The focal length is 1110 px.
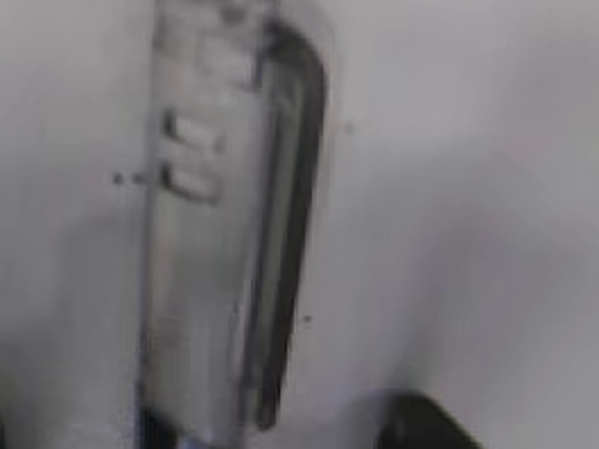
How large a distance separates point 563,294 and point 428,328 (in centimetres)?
1.4

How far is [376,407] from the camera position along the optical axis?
0.12m

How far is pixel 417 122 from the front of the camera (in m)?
0.10

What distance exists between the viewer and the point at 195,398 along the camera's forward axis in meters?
0.11

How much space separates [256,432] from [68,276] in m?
0.03

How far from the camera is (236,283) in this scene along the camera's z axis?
0.10 meters

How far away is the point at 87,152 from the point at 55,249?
0.01 metres

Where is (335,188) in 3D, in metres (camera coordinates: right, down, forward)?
(0.003, -0.004, 0.108)

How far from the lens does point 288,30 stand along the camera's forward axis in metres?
0.10

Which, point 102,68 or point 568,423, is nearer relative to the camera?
point 102,68

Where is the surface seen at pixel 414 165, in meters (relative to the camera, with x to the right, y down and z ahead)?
(0.011, -0.006, 0.107)

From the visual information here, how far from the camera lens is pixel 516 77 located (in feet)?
0.34

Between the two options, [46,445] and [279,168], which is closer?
[279,168]

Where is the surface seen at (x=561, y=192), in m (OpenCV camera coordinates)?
(0.025, -0.003, 0.109)

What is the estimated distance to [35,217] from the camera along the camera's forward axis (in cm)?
10.7

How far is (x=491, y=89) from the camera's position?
104 mm

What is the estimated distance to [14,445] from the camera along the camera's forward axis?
0.12 meters

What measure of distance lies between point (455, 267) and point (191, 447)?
3.2cm
